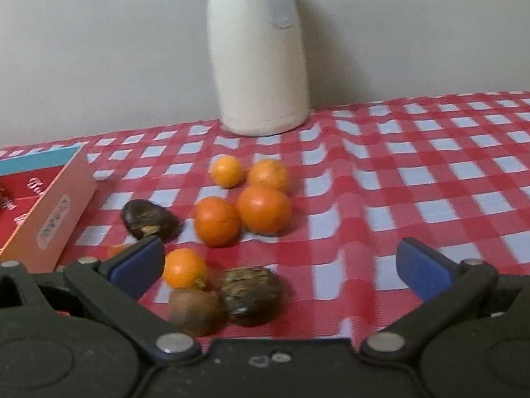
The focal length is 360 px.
Input: Starting at the middle of the photo, does the path to the box at (x=19, y=207) head towards or away from the left border? Format: JSON
Output: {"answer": "towards"}
Input: If I flick the box at (x=19, y=207) sideways toward whichever left-or-right border of the image is closest, does it go right or left? Format: JSON
Output: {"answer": "left"}
